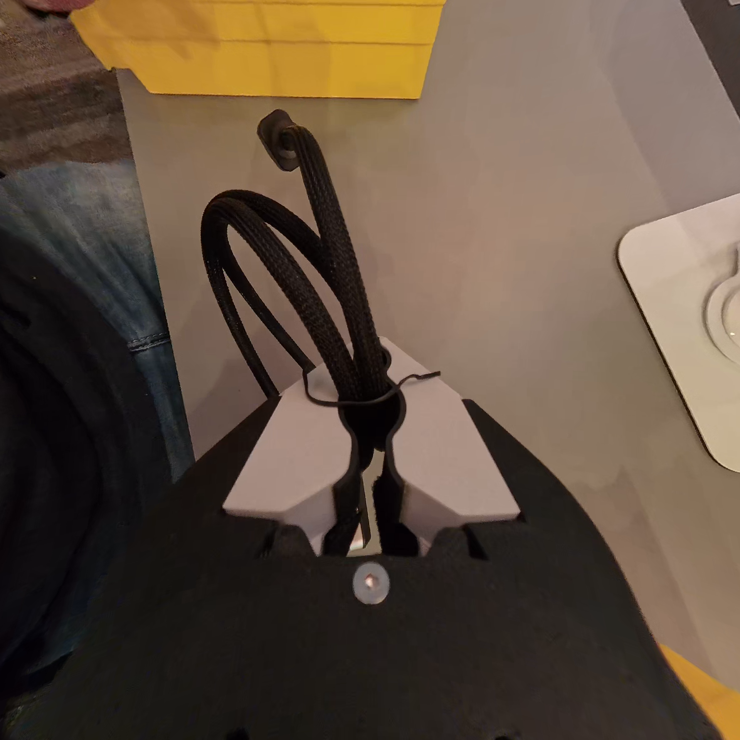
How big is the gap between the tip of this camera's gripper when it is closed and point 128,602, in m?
0.122

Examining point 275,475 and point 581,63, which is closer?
point 275,475

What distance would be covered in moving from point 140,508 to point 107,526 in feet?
0.076

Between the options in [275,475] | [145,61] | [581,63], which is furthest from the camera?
[581,63]

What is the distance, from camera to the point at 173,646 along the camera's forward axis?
43 millimetres

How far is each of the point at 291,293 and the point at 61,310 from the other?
310mm

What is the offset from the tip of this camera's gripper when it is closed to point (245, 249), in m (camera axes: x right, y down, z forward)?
(-0.115, -0.096, 0.133)

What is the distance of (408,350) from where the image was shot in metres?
0.273

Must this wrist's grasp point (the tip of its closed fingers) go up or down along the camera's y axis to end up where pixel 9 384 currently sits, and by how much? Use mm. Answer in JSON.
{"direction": "down", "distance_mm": 25}

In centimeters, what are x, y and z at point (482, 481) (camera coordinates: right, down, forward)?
(2.6, 2.5, 7.1)

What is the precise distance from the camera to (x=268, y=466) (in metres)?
0.073

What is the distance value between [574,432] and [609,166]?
0.838ft

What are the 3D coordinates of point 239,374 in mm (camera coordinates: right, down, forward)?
(-113, 4, 270)

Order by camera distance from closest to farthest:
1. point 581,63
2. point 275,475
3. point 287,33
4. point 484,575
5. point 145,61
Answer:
point 484,575, point 275,475, point 287,33, point 145,61, point 581,63

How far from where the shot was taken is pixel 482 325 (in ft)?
0.906

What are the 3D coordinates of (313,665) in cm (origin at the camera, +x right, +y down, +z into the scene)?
(-0.7, 3.9, 4.1)

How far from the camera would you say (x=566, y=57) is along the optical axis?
1.026 feet

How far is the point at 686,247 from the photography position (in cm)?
28.1

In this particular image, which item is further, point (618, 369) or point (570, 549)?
point (618, 369)

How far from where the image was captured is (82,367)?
0.838 ft

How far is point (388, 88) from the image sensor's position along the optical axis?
0.960ft

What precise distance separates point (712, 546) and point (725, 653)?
0.253 ft

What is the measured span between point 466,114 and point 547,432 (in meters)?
0.312

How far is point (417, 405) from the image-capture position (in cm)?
9.3

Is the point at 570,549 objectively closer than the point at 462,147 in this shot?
Yes

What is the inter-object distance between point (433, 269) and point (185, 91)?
0.297 m

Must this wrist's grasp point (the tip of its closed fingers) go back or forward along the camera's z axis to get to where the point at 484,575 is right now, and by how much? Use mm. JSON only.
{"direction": "back", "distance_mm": 102}
